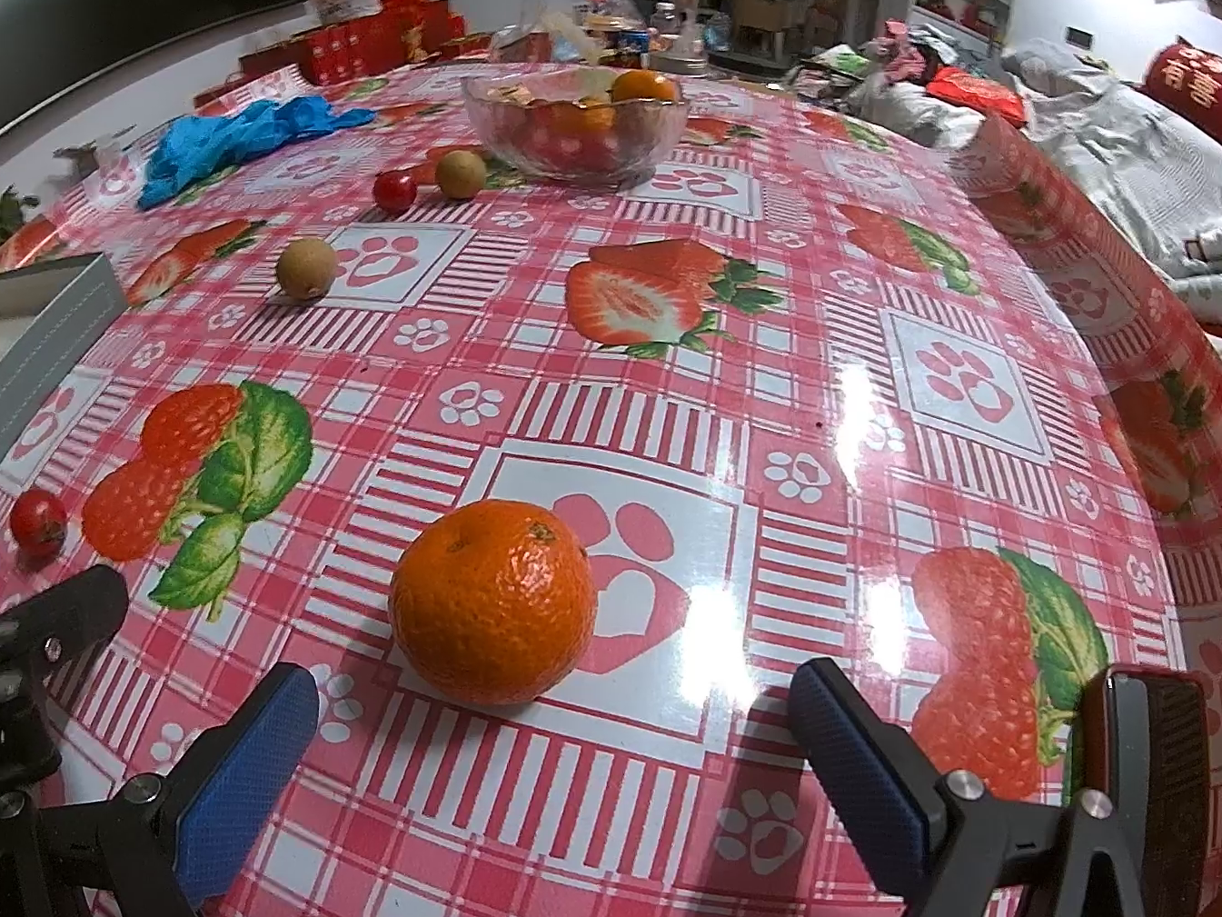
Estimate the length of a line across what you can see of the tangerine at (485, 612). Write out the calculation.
True span: about 3.8 cm
Edges: (421, 677), (569, 529)
Apparent span = sqrt((569 - 421)^2 + (677 - 529)^2) = 209 px
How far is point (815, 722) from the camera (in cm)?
9.2
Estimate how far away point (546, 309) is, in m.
0.19
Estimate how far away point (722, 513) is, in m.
0.14
